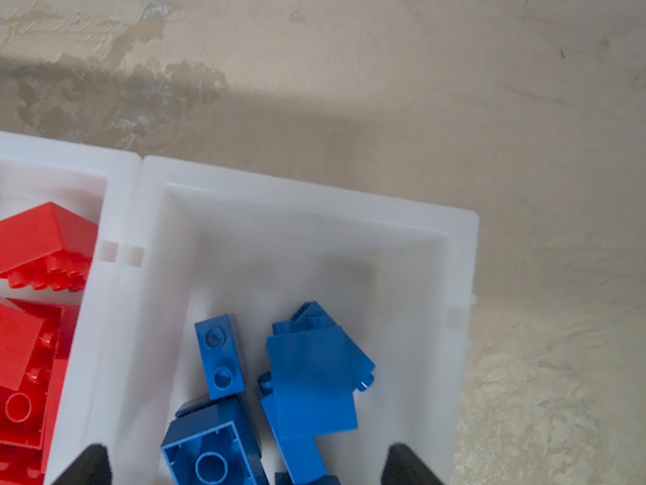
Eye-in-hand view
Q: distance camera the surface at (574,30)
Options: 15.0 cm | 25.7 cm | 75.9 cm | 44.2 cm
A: 25.7 cm
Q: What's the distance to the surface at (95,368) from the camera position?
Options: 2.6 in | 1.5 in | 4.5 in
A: 4.5 in
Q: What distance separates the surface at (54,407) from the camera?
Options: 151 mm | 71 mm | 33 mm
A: 151 mm
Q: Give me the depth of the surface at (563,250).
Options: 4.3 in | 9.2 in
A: 9.2 in
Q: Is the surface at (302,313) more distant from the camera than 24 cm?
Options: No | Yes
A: No
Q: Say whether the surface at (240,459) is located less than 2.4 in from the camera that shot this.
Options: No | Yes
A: No
